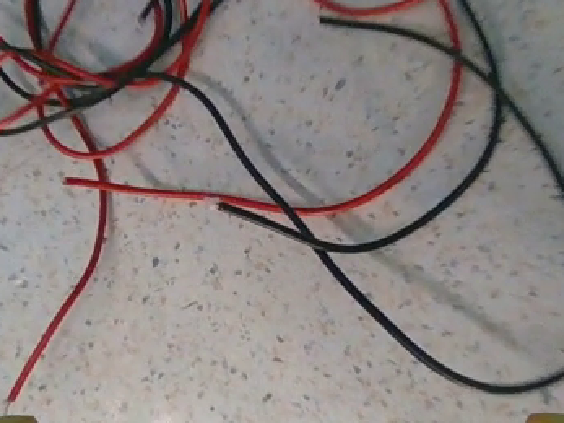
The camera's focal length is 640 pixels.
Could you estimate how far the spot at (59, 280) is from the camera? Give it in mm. About 278 mm.
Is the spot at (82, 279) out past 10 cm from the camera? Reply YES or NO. YES.
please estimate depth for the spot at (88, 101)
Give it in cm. 26.5 cm from the camera.
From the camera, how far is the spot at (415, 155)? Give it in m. Roughly 0.236 m.
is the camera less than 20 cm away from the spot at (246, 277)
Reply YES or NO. NO.
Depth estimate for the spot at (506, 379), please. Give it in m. It's roughly 0.213 m from the lens.
